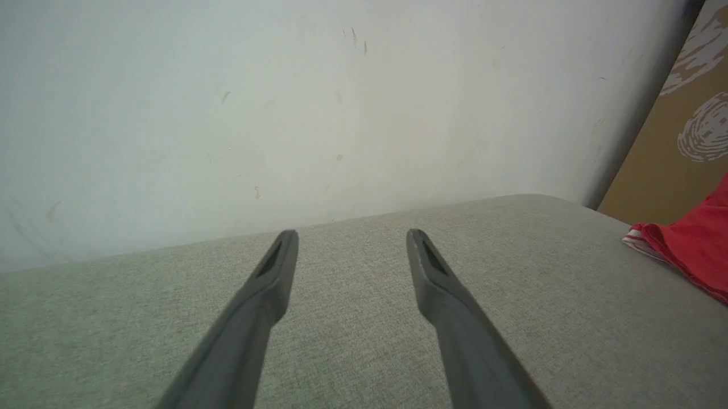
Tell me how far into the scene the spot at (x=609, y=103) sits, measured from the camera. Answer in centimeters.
75.1cm
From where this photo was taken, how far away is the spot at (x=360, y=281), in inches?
9.0in
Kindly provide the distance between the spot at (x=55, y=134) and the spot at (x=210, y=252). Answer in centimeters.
21.1cm
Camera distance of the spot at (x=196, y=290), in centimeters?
21.2cm
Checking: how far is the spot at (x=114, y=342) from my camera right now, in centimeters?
16.6cm
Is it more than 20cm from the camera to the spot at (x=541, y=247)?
yes
